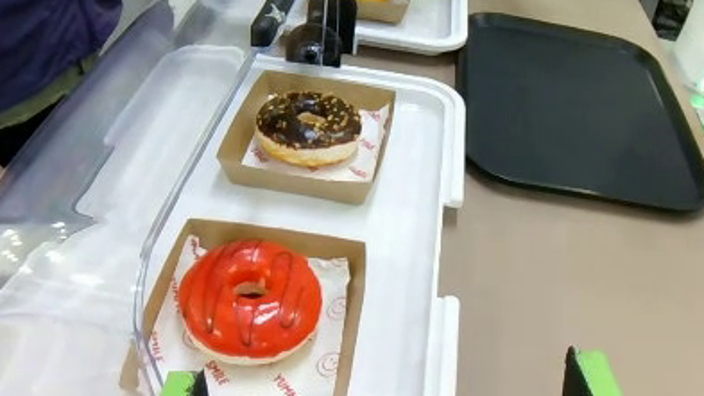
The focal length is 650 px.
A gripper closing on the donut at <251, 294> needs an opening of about 92 millimeters.
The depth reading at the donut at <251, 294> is 414 millimeters.
